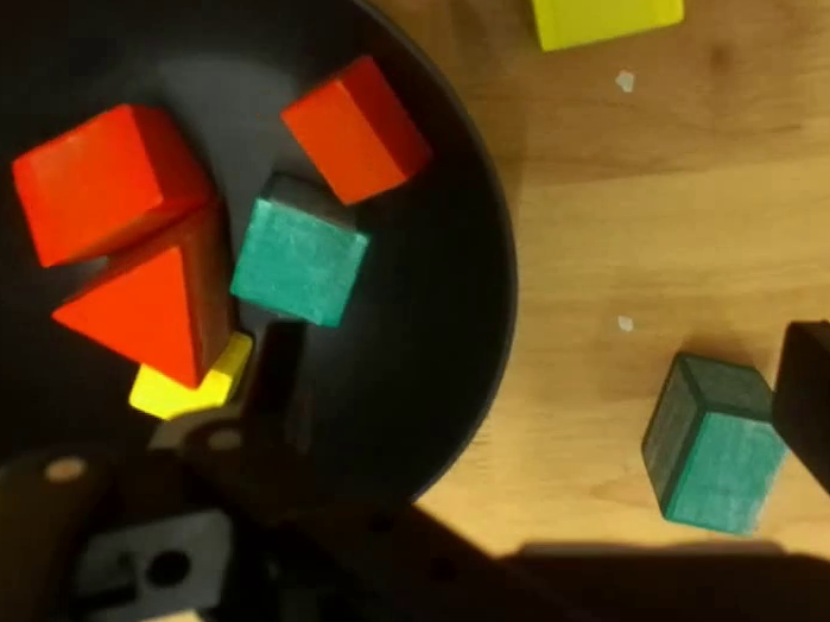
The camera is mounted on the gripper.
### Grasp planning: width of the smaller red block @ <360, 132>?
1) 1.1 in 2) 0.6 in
1

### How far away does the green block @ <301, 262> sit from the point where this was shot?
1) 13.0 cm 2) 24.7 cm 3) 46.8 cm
2

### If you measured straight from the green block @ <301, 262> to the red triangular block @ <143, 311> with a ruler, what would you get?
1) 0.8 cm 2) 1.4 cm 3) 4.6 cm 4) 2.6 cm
3

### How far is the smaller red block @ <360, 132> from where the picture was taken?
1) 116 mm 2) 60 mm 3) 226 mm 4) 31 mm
3

